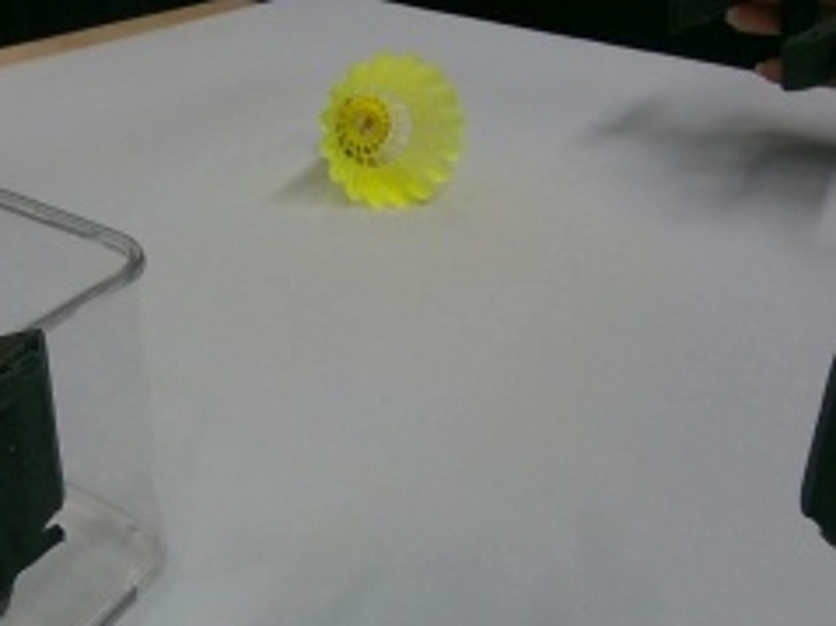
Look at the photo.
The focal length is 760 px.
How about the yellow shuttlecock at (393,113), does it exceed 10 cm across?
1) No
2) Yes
1) No
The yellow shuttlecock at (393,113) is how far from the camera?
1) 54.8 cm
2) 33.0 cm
2) 33.0 cm
